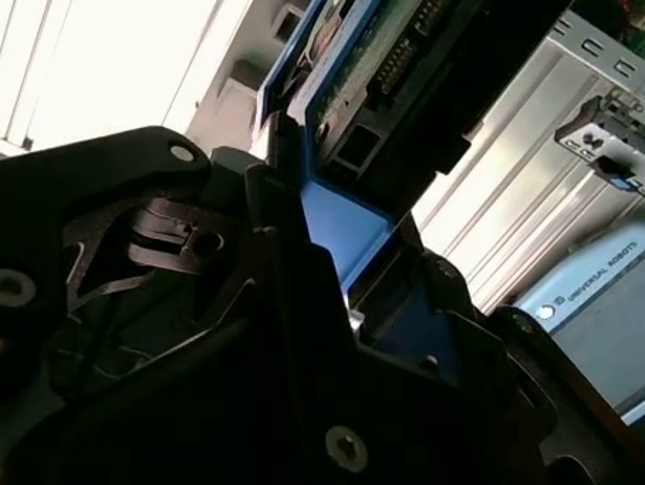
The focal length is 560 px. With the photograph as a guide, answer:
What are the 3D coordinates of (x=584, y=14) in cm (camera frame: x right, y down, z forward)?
(13.4, -11.6, 28.7)

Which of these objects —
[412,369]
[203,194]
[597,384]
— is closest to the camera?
[412,369]

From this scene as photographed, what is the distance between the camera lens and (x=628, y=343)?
0.605 m

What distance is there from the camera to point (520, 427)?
0.292 ft

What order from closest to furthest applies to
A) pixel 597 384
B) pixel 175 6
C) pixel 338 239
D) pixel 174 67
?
1. pixel 338 239
2. pixel 175 6
3. pixel 174 67
4. pixel 597 384

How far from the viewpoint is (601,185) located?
1.746ft

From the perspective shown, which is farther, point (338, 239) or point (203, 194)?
point (338, 239)

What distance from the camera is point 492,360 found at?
3.95 inches

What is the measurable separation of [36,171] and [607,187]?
546 millimetres

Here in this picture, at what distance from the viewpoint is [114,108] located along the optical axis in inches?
18.58

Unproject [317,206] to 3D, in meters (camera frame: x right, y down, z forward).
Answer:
(-0.001, -0.008, 0.130)

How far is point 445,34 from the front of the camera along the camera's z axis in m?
0.115

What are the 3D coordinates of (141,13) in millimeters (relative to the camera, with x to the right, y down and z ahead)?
(-144, -182, 428)

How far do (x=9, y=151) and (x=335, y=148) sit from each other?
46.4cm

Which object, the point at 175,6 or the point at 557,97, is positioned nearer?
the point at 175,6

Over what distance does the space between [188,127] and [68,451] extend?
44.9 centimetres

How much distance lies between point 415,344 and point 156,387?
5.9 cm

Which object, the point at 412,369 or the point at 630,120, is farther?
the point at 630,120

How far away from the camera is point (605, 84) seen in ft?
1.570

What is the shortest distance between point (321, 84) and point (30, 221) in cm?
9.5

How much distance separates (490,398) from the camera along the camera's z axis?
0.091m

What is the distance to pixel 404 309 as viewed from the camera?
0.125 meters

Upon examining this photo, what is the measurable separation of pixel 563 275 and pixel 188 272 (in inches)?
19.77
